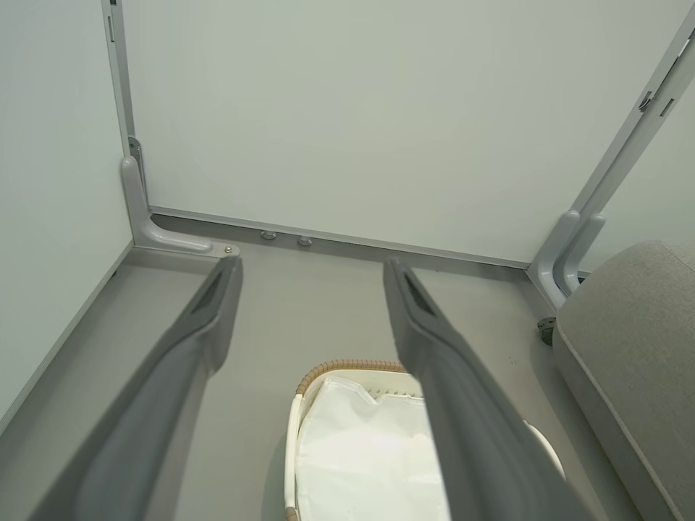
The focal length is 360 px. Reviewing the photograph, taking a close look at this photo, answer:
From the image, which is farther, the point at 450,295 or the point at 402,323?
the point at 450,295

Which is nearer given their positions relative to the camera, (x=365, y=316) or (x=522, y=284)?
(x=365, y=316)

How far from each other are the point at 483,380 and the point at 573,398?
0.804 meters

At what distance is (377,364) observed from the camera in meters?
0.482

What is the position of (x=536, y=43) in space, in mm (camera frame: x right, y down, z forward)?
(324, -375, 621)

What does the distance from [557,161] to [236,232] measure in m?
0.730

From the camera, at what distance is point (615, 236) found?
89.6 centimetres

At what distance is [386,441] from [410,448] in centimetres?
3.5

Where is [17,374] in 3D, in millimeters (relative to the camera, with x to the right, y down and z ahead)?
(-401, 141, 374)

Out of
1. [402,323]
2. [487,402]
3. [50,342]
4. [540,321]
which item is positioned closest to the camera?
[487,402]

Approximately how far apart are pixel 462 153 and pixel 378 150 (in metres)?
0.169

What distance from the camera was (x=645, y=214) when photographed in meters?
0.861

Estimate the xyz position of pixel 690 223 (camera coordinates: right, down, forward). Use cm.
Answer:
(79.9, -8.8, 88.3)

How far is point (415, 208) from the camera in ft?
2.634

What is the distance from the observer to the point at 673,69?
67.7 centimetres

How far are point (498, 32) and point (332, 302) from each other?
57.9 cm

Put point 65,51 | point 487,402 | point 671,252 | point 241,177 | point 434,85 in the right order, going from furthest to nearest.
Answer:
point 241,177
point 434,85
point 671,252
point 65,51
point 487,402

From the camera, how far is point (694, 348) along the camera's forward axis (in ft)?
1.571

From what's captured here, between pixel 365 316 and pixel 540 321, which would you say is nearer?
pixel 365 316

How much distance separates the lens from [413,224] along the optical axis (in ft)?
2.721

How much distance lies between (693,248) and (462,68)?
1.480ft

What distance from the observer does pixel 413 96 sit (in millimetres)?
656

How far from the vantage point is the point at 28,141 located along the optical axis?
334 mm
